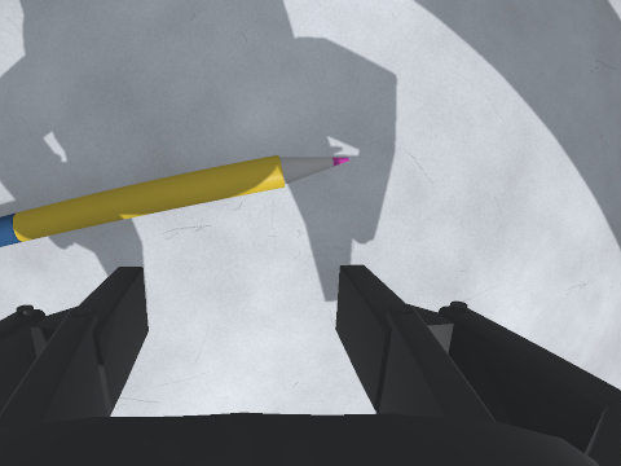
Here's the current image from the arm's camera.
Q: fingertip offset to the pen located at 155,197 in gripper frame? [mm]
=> Should be 26 mm to the left, 35 mm up and 1 mm back.
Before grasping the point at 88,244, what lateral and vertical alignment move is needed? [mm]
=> The move is 54 mm to the left and 17 mm up.
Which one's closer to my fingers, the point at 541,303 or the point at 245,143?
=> Looks like the point at 245,143.
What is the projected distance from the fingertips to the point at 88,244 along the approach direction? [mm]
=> 10 mm along the approach axis.
